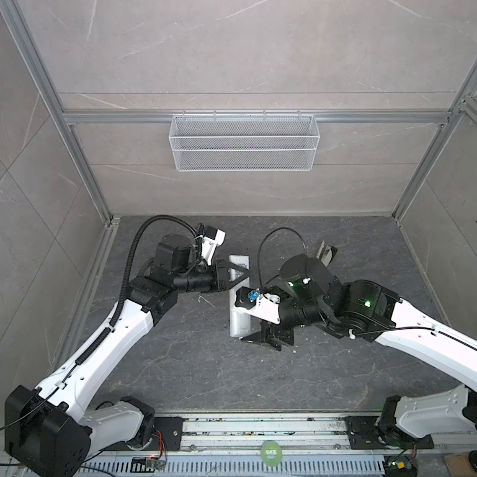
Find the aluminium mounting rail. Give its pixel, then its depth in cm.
(199, 434), 76.3 cm
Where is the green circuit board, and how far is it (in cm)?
(400, 465), 71.5 cm
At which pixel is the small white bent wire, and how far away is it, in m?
(199, 296), 0.999 m
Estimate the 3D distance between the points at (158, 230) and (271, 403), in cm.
72.0
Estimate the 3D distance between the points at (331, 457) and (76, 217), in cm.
103.4
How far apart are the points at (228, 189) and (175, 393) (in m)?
0.711
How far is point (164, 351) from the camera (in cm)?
88.5
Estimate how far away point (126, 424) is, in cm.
59.6
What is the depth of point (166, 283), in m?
0.579
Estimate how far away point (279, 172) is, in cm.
110.3
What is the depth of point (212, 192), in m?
1.181
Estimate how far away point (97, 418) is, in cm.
52.1
